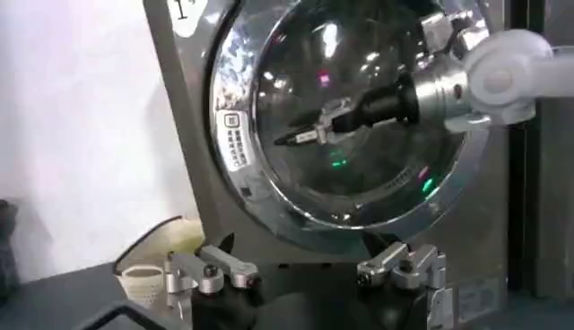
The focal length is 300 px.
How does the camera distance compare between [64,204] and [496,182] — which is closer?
[496,182]

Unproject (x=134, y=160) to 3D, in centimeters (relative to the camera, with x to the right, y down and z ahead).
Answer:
(-70.3, -3.6, 134.8)

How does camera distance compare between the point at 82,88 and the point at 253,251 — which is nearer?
the point at 253,251

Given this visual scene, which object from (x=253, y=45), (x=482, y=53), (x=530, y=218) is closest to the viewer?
(x=482, y=53)

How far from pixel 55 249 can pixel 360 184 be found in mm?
1511

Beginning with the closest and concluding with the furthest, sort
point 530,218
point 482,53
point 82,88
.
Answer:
1. point 482,53
2. point 530,218
3. point 82,88

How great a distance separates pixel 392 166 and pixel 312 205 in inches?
7.67

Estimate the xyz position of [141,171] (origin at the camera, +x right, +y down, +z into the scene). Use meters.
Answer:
(-0.676, 0.013, 1.360)

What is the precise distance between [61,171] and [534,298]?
1.764 m

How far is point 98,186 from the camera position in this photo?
53.26 inches

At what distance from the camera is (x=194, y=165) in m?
0.564

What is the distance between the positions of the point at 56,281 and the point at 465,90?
1787 mm

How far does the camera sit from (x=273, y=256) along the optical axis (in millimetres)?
596

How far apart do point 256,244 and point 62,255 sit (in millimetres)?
1317

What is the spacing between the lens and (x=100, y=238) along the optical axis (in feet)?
4.585

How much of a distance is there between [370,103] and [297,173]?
9.69 inches

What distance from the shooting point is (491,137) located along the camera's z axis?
63.7 cm

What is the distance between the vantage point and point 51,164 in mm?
1314

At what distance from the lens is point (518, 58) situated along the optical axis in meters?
0.317

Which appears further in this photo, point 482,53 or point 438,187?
point 438,187

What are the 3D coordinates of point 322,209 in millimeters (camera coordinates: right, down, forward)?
(67, 78, 571)

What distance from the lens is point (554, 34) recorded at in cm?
58.1

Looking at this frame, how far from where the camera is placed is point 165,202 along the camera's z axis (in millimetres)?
1398
